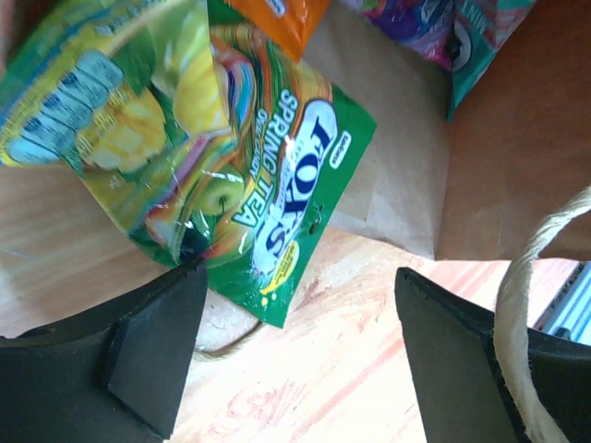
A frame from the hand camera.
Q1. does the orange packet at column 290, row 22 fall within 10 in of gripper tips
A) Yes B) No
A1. A)

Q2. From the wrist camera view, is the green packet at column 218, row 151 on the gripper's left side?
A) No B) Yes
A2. B)

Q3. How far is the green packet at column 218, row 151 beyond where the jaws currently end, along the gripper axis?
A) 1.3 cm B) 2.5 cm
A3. B)

